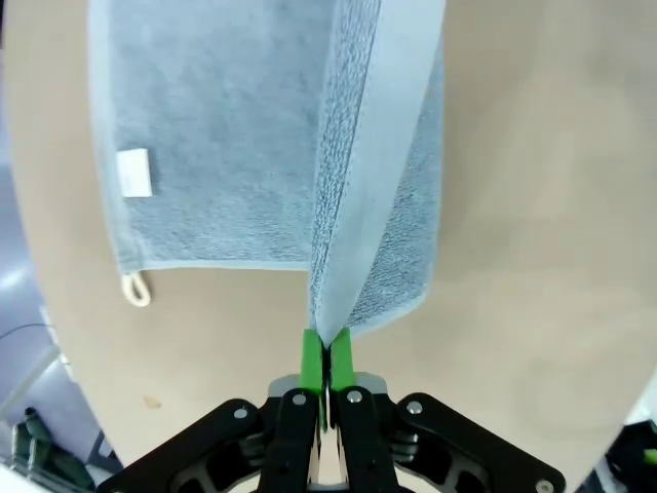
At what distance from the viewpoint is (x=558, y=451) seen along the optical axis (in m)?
0.299

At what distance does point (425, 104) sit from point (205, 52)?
0.425ft

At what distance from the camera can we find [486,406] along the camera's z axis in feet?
0.906

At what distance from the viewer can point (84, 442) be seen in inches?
76.53

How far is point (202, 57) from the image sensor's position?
0.189 metres

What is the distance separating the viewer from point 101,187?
0.754 feet

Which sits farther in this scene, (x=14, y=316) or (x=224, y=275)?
(x=14, y=316)

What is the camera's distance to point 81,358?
308 millimetres

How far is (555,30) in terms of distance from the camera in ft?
0.527

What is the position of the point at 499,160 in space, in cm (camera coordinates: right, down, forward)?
(10.1, -5.5, 19.9)

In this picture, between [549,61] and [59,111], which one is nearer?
[549,61]

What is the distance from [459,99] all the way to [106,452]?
2.124m

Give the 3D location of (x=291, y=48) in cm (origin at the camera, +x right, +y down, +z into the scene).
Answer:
(-2.0, -11.4, 18.5)

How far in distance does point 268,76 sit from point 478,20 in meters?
0.124

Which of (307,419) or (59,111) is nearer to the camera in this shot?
(307,419)

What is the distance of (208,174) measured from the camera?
0.219 meters

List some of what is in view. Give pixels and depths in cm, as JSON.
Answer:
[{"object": "small white label", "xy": [134, 171], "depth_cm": 22.2}]

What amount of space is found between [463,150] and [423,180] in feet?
0.105
